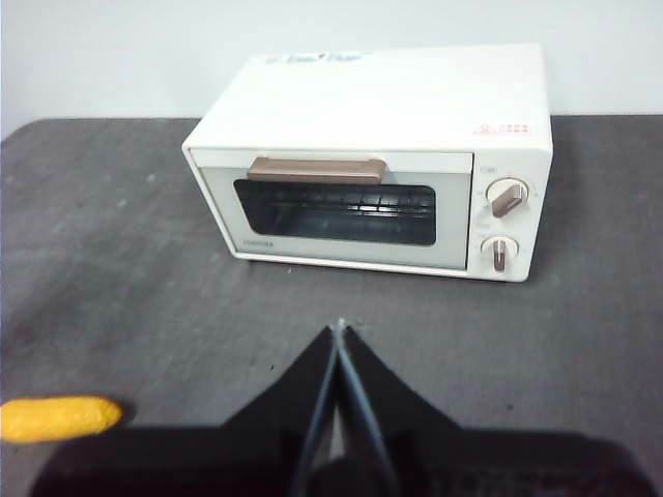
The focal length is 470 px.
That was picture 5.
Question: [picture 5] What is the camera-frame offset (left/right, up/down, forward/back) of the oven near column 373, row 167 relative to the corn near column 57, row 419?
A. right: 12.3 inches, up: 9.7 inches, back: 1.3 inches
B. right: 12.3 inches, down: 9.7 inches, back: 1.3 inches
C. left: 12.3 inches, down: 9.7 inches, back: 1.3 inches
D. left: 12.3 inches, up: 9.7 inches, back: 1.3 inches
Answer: A.

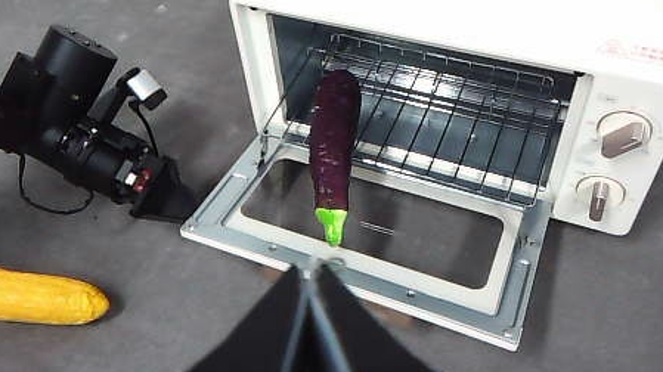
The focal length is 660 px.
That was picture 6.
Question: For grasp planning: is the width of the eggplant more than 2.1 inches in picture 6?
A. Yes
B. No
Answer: B.

